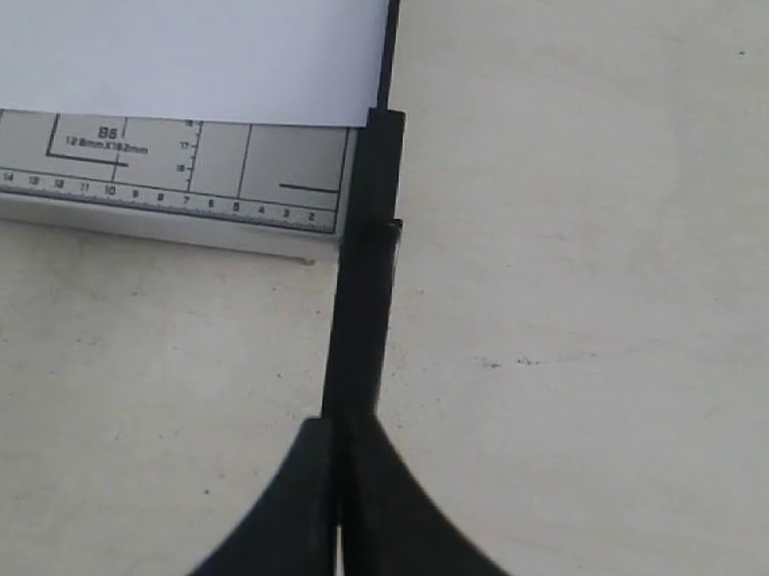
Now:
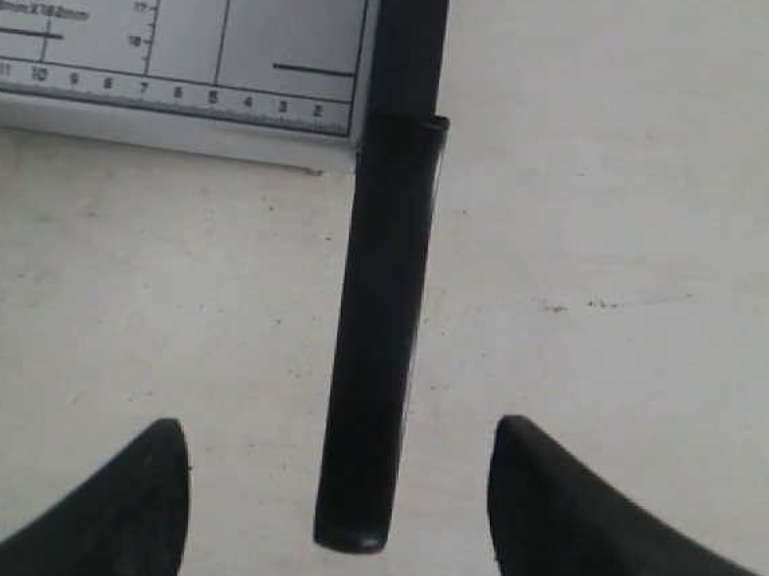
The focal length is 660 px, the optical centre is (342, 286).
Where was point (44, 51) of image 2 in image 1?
[114, 175]
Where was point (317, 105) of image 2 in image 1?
[311, 212]
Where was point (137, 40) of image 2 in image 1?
[182, 168]
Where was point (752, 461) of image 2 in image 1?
[649, 484]
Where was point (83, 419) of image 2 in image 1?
[123, 454]
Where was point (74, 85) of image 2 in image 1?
[135, 198]
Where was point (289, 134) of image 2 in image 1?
[290, 232]
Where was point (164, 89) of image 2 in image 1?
[201, 201]
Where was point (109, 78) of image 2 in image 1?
[161, 193]
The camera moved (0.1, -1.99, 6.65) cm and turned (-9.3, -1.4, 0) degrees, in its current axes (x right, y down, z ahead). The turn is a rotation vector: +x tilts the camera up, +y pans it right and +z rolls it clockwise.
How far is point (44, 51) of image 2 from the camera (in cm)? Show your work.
Same point in image 1: (114, 175)
Lens distortion: small
Without the rotation = (114, 175) rotated by (9.3, 1.4, 0) degrees = (123, 62)
Shift in x = 123 - 44 = 79 px
Pixels from centre = 123 - 342 = -219 px
Depth = (focal length · move right - pixels from centre · move ahead) / shift = (660 · 0.1 - (-219) · 6.65) / 79 = (66 - (-1456.35)) / 79 = 1522.35 / 79 = 19.3 cm
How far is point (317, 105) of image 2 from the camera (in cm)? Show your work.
Same point in image 1: (311, 212)
Lens distortion: small
Without the rotation = (311, 212) rotated by (9.3, 1.4, 0) degrees = (326, 101)
Shift in x = 326 - 317 = 9 px, too small to triangulate
Depth ≈ 19.1 cm
